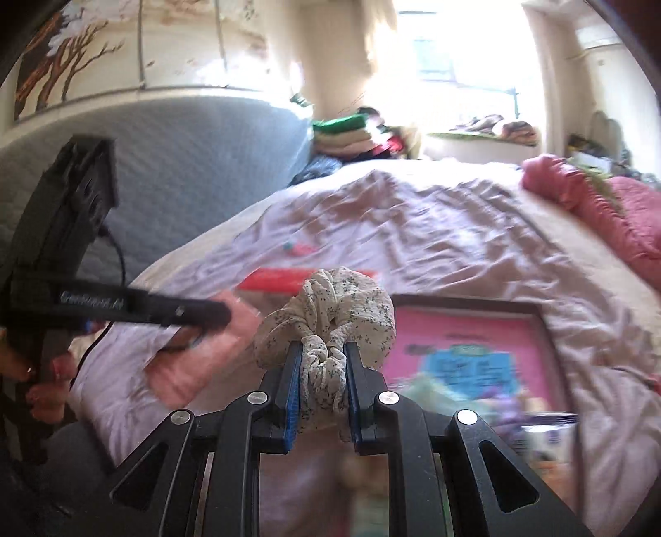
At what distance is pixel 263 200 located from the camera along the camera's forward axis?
1.073 m

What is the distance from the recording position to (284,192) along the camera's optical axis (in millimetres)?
1160

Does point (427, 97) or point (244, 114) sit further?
point (427, 97)

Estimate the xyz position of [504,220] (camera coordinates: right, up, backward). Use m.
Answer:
(0.443, 0.154, -0.506)

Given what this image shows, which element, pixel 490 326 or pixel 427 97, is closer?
pixel 490 326

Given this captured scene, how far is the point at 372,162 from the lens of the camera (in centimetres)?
164.0

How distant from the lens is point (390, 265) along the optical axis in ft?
1.527

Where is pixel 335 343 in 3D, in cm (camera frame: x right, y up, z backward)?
(0.5, -2.8, -11.6)

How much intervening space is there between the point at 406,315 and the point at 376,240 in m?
0.262

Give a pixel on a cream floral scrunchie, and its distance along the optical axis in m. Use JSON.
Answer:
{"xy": [330, 313], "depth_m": 0.128}

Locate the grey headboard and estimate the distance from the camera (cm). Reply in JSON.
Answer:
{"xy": [186, 157], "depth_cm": 73.2}

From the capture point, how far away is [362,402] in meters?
0.078

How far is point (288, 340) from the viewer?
0.123 m

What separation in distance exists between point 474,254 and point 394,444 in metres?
0.495

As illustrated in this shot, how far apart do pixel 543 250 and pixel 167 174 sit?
1.053m

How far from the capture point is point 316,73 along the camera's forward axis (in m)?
2.232

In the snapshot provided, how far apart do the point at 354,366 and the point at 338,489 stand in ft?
0.459

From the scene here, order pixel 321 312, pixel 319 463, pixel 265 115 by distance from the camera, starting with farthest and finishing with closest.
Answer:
pixel 265 115 > pixel 319 463 > pixel 321 312

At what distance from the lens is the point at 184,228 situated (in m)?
0.743
